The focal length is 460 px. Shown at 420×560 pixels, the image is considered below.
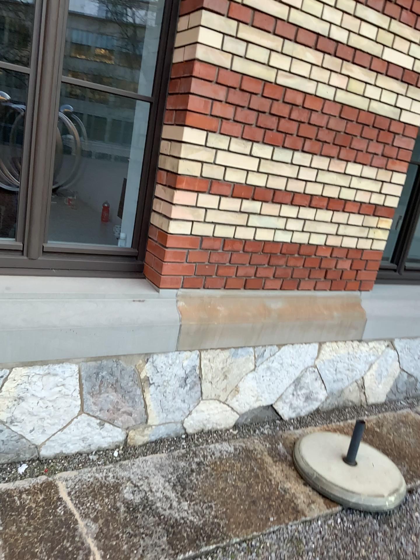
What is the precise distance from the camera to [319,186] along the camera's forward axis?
2607 mm

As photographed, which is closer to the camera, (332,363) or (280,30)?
(280,30)

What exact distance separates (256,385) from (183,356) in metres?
0.55

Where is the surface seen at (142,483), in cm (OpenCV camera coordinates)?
(-31, 98, 217)

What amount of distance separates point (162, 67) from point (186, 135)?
0.37 m

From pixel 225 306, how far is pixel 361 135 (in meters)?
1.24

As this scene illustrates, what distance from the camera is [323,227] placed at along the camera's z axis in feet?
8.93

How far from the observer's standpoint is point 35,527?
183cm

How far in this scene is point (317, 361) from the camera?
2926mm

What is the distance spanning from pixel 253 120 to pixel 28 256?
1.26m

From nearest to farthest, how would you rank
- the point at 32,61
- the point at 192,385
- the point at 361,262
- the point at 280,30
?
the point at 32,61
the point at 280,30
the point at 192,385
the point at 361,262

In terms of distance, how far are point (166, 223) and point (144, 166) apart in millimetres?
335

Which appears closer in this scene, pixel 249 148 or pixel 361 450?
pixel 249 148

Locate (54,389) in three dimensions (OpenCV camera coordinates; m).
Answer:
(-0.70, 0.52, 2.11)

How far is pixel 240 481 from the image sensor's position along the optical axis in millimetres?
2299

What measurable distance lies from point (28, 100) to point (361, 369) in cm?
257

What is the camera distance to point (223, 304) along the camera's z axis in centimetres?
250

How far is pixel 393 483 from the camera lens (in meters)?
2.40

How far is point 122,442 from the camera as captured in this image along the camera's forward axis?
2.38 meters

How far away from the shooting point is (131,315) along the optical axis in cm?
221

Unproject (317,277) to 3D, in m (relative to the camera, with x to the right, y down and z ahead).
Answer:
(0.65, 0.02, 2.81)

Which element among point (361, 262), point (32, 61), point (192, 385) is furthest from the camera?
point (361, 262)

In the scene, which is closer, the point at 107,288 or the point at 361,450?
the point at 107,288
